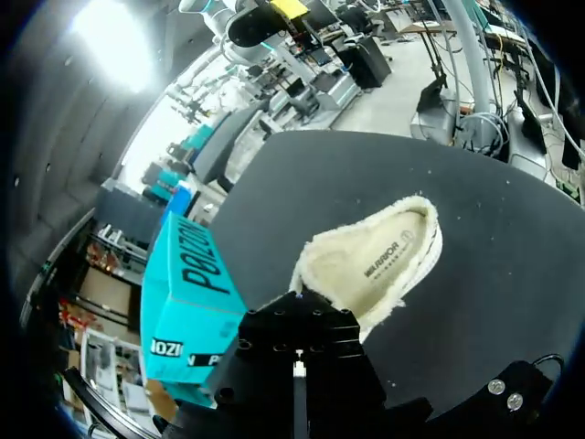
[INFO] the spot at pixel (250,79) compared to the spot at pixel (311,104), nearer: the spot at pixel (311,104)
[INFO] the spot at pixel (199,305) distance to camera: 0.8 feet
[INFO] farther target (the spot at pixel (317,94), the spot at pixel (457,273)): the spot at pixel (317,94)
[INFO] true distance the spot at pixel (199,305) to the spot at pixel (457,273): 1.2 feet
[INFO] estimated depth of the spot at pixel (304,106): 6.4 feet
